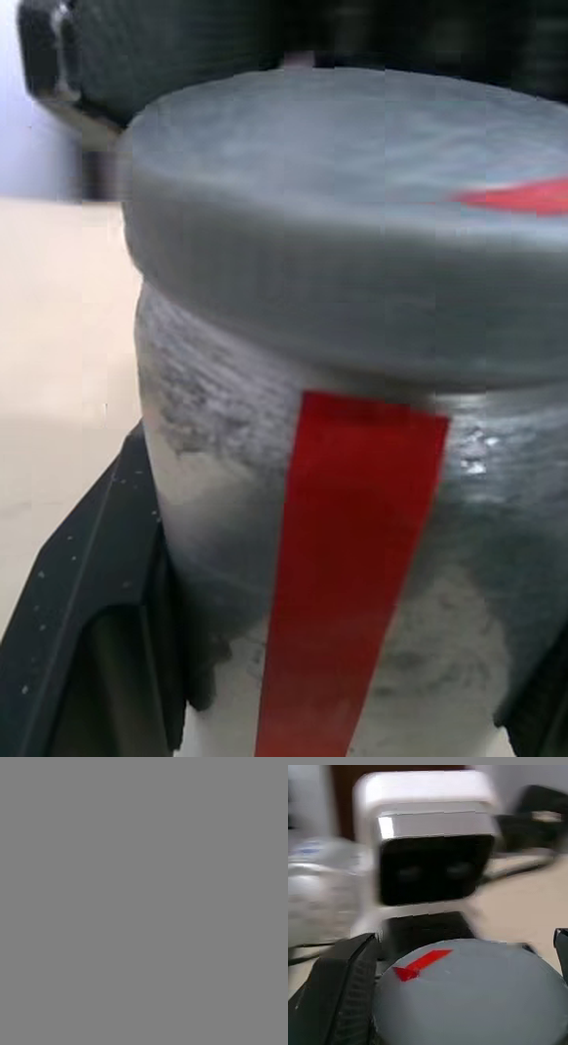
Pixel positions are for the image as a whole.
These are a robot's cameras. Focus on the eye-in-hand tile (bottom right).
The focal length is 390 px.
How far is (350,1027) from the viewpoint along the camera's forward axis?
0.071 metres

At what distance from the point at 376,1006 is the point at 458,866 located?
0.237ft

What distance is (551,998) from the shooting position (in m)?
0.085

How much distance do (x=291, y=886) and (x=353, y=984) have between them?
18.1 centimetres

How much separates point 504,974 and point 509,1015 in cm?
1.3

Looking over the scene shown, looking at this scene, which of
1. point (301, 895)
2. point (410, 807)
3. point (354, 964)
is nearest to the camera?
point (354, 964)

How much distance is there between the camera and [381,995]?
0.295 ft

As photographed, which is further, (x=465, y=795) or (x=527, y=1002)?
(x=465, y=795)

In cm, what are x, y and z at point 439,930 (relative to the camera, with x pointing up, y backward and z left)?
(-1.0, -15.9, -0.5)

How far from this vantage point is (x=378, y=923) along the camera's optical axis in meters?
0.167

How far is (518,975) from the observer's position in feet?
0.302

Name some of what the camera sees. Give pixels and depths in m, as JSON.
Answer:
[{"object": "grey lid", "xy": [474, 1010], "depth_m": 0.083}]

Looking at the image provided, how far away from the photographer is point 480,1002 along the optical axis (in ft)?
0.279

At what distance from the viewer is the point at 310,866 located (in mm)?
238

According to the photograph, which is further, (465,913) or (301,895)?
(301,895)

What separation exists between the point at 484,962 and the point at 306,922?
0.577ft

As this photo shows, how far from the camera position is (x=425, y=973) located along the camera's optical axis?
9.5 centimetres

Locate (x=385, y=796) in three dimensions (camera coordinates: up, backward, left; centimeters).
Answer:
(3.9, -13.8, 1.5)
